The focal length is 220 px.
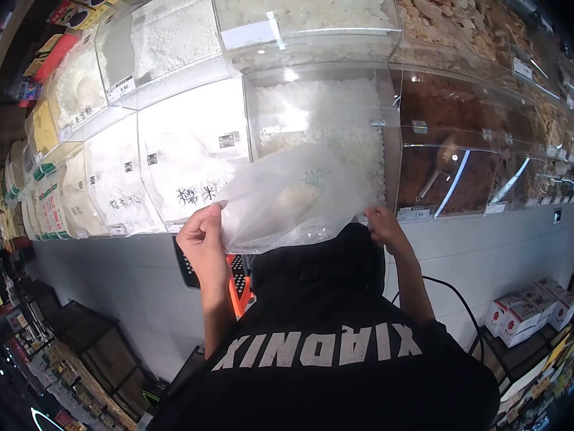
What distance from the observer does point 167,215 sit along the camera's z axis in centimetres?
62.0

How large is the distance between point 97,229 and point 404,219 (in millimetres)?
1154

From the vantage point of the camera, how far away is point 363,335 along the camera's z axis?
0.229 meters

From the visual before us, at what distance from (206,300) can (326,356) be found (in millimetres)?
196

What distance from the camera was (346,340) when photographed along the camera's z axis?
227 mm

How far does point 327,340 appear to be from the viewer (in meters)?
0.235

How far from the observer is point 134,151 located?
1.751 ft

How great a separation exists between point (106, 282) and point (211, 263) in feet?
8.710

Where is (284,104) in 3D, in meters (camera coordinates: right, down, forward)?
(-0.004, -0.292, 0.535)

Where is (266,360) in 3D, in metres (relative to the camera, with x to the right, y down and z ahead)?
(-0.022, 0.161, 0.207)

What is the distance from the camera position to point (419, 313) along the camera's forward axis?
1.116 feet

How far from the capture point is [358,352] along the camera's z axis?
0.667 ft

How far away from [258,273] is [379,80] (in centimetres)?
58.7

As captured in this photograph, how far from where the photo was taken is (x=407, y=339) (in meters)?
0.207

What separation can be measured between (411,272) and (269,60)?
526 millimetres

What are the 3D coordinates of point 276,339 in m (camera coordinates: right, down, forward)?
(-0.012, 0.149, 0.239)

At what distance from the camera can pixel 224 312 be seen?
1.067 feet

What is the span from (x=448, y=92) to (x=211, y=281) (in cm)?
68.3
